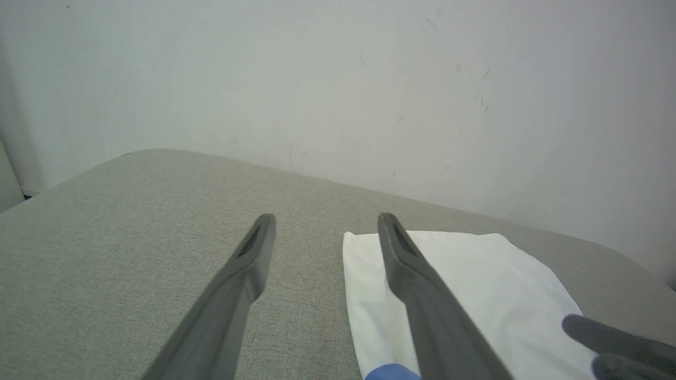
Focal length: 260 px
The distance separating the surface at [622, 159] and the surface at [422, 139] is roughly 513 mm.
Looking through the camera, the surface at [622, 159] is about 615 mm away.
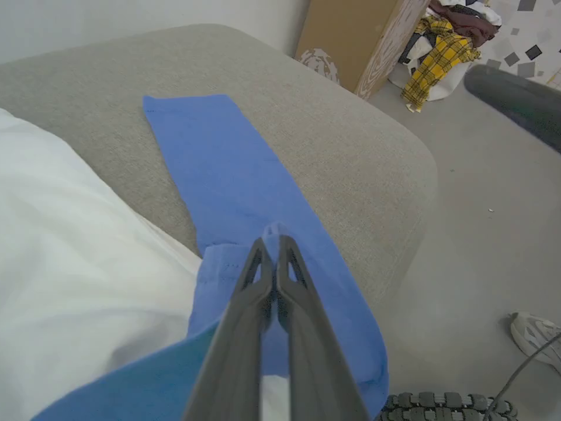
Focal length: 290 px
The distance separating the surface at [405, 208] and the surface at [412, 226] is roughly 24 mm.
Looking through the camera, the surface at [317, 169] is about 322 mm away.
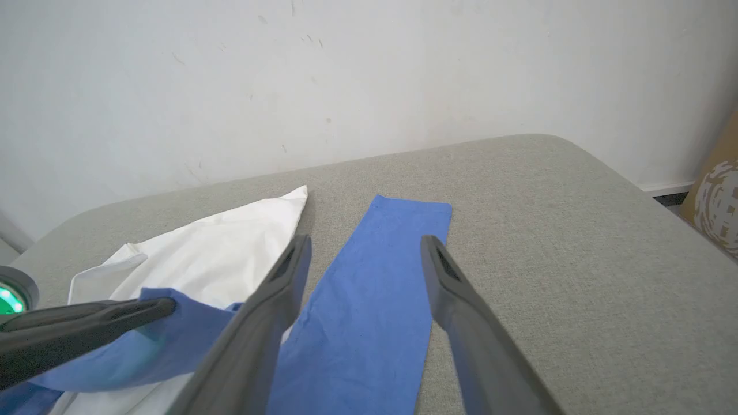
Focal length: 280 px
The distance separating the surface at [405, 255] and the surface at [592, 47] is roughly 604 mm.
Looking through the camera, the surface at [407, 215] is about 354 mm away.
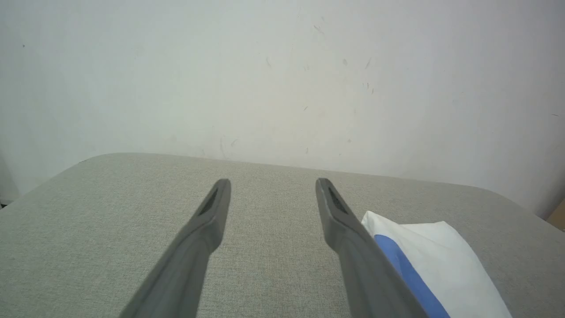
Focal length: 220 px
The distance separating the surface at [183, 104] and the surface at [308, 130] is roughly 363 mm.
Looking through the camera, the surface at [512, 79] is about 613 mm away.
